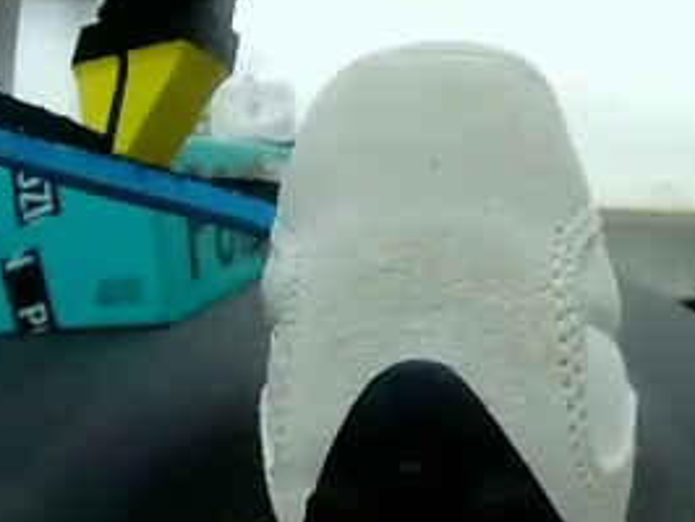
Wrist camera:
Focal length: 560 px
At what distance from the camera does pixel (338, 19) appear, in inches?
120.4 inches

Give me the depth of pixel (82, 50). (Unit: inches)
5.6 inches

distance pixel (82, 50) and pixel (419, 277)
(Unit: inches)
4.9 inches

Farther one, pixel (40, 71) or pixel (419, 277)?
pixel (40, 71)

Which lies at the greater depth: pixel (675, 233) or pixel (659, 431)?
pixel (675, 233)

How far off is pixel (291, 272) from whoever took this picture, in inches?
4.2 inches

